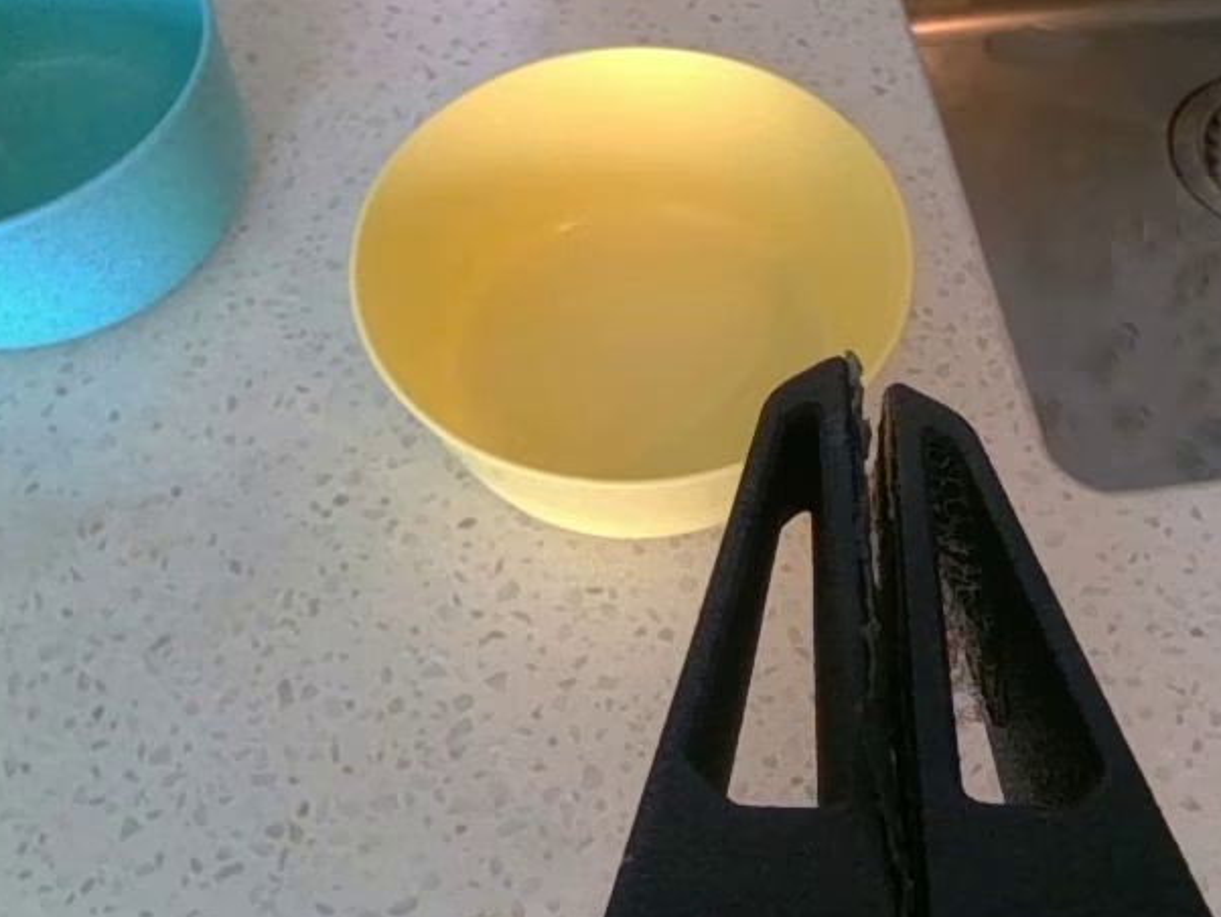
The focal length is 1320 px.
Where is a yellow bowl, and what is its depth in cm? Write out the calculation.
Location: (633, 280)
Edge pixels: (444, 443), (812, 93)
Size in the image = sqrt((812 - 444)**2 + (443 - 93)**2) = 508 px
Physical size ~ 11.9 cm
Distance from the camera = focal length * physical size / size in the image = 1320 * 11.9 / 508 = 30.9 cm
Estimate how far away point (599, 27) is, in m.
0.381
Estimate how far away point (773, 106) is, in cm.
31.6
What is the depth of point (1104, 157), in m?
0.626
